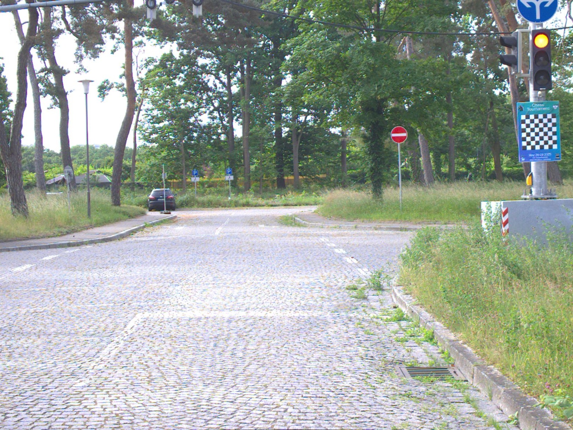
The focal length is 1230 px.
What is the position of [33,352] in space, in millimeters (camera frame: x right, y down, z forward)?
(-2271, 1228, 11021)

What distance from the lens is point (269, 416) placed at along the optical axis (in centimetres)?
794

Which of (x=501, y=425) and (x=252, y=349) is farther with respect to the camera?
(x=252, y=349)

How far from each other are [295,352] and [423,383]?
1679 mm

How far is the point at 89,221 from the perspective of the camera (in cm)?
4332

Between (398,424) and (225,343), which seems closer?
(398,424)

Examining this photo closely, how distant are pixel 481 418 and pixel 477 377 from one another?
151 cm

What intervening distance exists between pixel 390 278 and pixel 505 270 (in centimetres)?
506

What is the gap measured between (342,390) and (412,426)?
122cm

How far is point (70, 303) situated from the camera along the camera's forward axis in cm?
1596

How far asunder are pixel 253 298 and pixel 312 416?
794 centimetres

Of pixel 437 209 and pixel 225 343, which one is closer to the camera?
pixel 225 343

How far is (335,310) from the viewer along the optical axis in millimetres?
14625

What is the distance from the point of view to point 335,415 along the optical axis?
26.5ft

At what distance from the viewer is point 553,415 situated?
24.3 ft

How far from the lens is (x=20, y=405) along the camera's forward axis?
832 cm

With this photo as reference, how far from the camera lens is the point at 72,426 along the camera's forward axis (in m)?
7.61

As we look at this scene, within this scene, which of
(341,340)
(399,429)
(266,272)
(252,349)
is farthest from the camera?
(266,272)

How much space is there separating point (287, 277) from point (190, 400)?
34.9 feet

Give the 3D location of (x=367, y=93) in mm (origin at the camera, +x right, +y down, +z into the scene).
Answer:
(2942, -4382, 44665)

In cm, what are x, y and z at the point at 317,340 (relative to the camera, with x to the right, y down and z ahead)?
(30, 121, 1195)

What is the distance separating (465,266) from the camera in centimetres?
1438

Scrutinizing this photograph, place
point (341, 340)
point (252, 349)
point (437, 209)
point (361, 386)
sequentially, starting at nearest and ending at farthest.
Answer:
point (361, 386), point (252, 349), point (341, 340), point (437, 209)
